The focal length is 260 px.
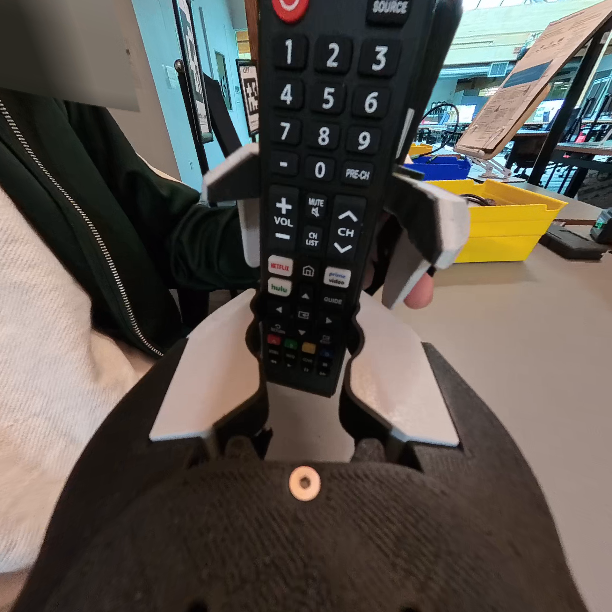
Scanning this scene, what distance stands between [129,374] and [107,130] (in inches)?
10.58

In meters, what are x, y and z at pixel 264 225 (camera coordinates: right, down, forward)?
(-0.016, -0.031, 0.099)

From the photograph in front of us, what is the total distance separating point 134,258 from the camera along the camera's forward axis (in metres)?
0.267

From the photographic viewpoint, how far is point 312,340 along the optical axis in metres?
0.123

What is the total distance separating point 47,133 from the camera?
8.47 inches

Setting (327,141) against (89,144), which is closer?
(327,141)

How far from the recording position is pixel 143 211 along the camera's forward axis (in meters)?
0.323

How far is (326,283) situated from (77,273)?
231 millimetres

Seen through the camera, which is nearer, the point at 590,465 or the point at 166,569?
the point at 166,569

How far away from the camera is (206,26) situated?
149.52 inches

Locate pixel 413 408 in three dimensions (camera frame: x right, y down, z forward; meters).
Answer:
(0.029, 0.028, 0.070)

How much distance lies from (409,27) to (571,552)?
0.896ft

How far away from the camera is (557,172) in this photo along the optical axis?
11.707ft

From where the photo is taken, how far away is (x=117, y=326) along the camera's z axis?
24.7 cm

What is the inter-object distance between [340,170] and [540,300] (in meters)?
0.435

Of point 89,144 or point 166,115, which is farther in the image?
point 166,115

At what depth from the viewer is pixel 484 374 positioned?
10.46 inches
